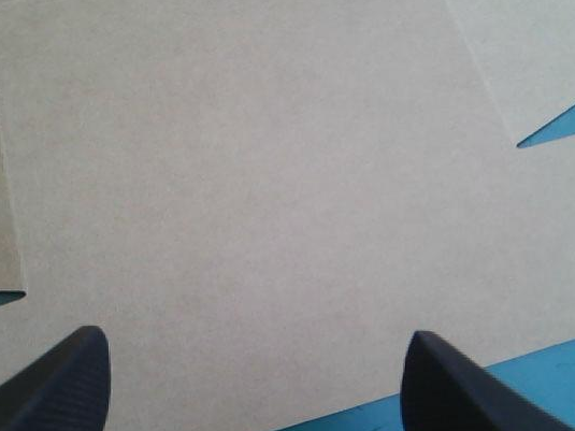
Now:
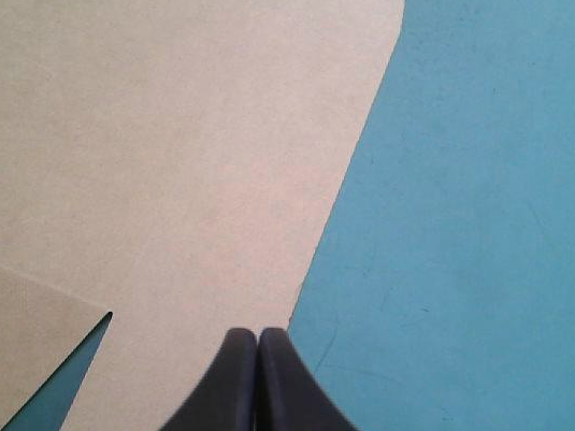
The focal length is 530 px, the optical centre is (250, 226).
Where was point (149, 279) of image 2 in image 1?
[248, 279]
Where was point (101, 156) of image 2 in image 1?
[199, 131]
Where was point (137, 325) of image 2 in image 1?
[231, 331]
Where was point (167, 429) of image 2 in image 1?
on the gripper
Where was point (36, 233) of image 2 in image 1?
[124, 217]
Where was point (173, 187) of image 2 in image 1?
[280, 170]
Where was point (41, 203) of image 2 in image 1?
[131, 183]
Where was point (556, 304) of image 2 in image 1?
out of view
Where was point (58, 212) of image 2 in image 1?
[149, 194]
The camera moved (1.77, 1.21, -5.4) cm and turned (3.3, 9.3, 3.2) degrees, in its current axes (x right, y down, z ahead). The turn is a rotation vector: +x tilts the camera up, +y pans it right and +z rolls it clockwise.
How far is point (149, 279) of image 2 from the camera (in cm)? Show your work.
Match in image 1: (248, 279)
Lens distortion: small
Without the rotation = (248, 279) rotated by (-3.3, -9.3, -3.2) degrees = (165, 313)
Disparity in y = 313 - 279 = 34 px
Pixels from centre = 313 - 226 = 87 px
Depth = (focal length * move down - pixels from centre * move ahead) / disparity = (530 * 1.21 - 87 * (-5.4)) / 34 = (641.3 - (-469.8)) / 34 = 1111.1 / 34 = 32.7 cm
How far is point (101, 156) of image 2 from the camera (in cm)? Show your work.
Match in image 1: (199, 131)
Lens distortion: small
Without the rotation = (199, 131) rotated by (-3.3, -9.3, -3.2) degrees = (106, 165)
Disparity in y = 165 - 156 = 9 px, too small to triangulate
Depth by eye: about 35.0 cm
